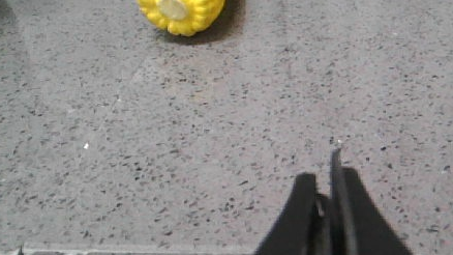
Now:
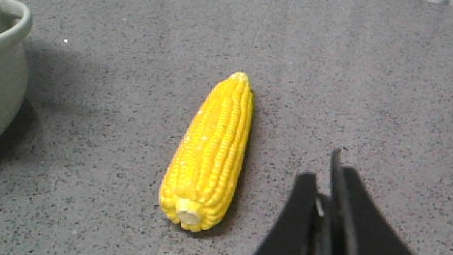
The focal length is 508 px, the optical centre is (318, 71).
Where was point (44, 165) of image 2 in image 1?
[10, 17]
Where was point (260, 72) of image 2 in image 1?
out of view
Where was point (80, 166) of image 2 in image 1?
[51, 13]
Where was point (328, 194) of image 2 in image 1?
on the gripper
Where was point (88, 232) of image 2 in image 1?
[61, 54]
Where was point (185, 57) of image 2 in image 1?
out of view
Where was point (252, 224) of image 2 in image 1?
[254, 30]
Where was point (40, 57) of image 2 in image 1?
out of view
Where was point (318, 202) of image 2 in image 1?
on the gripper
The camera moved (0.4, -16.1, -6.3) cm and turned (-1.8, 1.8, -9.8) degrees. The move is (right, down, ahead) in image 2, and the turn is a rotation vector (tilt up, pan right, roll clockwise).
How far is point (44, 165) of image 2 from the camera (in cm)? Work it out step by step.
Same point in image 1: (10, 17)
Lens distortion: small
With the camera's turn undone = (10, 17) rotated by (1.8, -1.8, 9.8) degrees = (2, -55)
Parallax in y = -55 - 165 = -220 px
Pixels from centre = -55 - 71 = -126 px
Depth = (focal length * move down - pixels from centre * move ahead) / parallax = (508 * (-16.1) - (-126) * (-6.3)) / (-220) = (-8178.8 - 793.8) / (-220) = -8972.6 / (-220) = 40.8 cm
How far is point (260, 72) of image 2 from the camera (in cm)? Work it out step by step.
Same point in image 1: out of view, so can't triangulate
Depth by eye: about 56.4 cm
